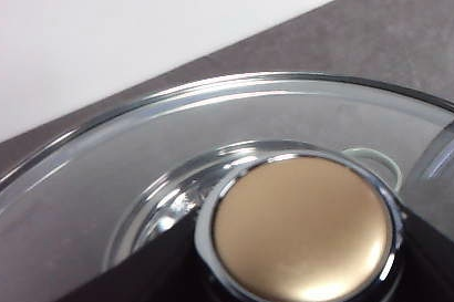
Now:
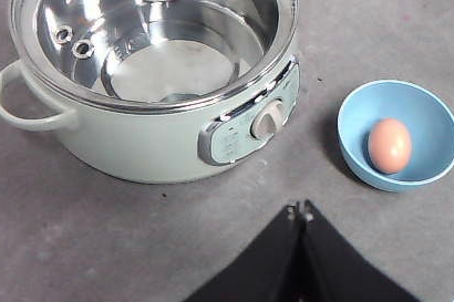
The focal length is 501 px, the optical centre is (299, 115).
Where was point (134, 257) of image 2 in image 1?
out of view
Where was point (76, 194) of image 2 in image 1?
out of view
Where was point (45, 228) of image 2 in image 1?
out of view
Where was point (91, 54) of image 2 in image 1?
hidden
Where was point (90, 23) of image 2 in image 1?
hidden
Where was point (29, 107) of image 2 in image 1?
out of view
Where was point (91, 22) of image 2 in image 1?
hidden
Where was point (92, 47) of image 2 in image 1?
hidden
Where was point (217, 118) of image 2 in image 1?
out of view
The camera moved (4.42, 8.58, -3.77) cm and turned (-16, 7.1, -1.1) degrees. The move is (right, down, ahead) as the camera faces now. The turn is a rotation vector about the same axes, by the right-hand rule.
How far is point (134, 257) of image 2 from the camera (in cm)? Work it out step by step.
Same point in image 1: out of view, so can't triangulate
Depth by eye ≈ 45.0 cm
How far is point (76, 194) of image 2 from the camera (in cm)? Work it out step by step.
Same point in image 1: out of view, so can't triangulate
Depth by eye ≈ 47.9 cm
